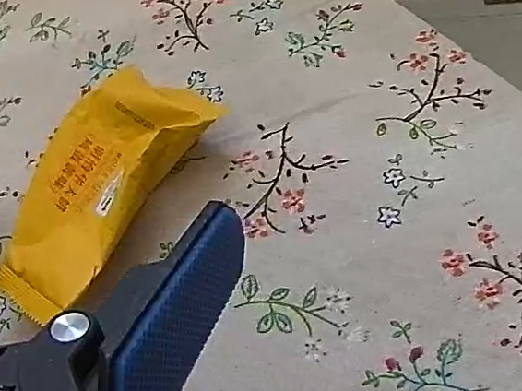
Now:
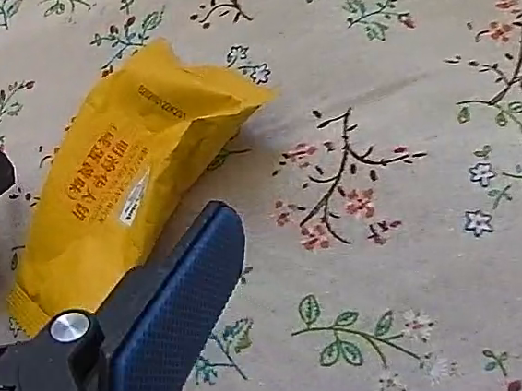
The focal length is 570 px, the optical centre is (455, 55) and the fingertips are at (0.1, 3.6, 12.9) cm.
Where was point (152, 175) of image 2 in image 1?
[125, 174]
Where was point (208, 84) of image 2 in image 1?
[173, 101]
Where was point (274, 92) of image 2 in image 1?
[226, 109]
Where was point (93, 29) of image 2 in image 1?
[74, 54]
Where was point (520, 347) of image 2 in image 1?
[422, 319]
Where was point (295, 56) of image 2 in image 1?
[244, 80]
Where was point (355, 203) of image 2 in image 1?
[289, 200]
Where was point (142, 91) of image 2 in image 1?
[117, 106]
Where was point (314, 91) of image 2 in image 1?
[259, 109]
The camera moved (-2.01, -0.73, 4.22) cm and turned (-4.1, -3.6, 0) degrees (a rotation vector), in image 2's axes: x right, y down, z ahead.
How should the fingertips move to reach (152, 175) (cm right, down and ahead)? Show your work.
In image 1: (125, 174)
Lens distortion: too large to triangulate
Estimated depth ~ 16.9 cm
Right of the camera ~ -10.2 cm
Down from the camera ~ 4.1 cm
From the fingertips = (right, down, depth) - fingertips = (-10.2, 4.1, 16.9) - (0.1, 3.6, 12.9) = (-10.3, 0.5, 4.0) cm
Between the fingers? no
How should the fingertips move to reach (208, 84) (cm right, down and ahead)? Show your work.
In image 1: (173, 101)
Lens distortion: too large to triangulate
Estimated depth ~ 19.5 cm
Right of the camera ~ -9.1 cm
Down from the camera ~ 1.1 cm
From the fingertips = (right, down, depth) - fingertips = (-9.1, 1.1, 19.5) - (0.1, 3.6, 12.9) = (-9.2, -2.5, 6.6) cm
Between the fingers? no
